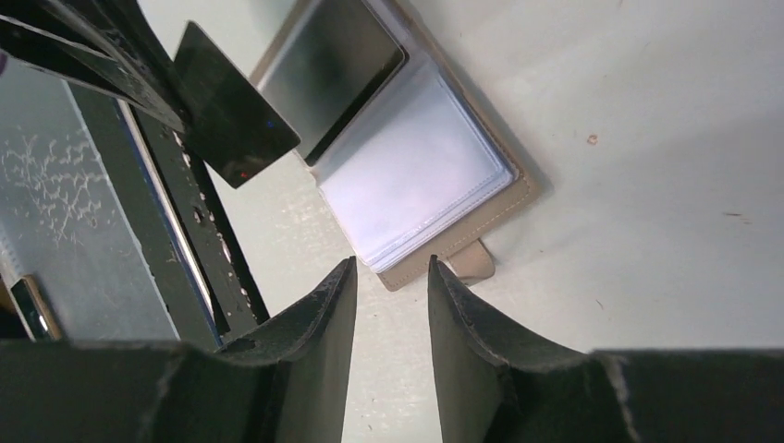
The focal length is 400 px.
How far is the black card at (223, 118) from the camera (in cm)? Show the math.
Physical size ≈ 5.7 cm
Opposite edges: (173, 63), (267, 166)
Size in pixels = √((267 - 173)² + (166 - 63)²) = 139 px
Distance from the camera = focal length · physical size / size in pixels = 400 · 5.7 / 139 = 16.4 cm
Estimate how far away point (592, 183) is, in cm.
16.8
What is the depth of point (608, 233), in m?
0.170
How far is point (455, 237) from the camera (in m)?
0.199
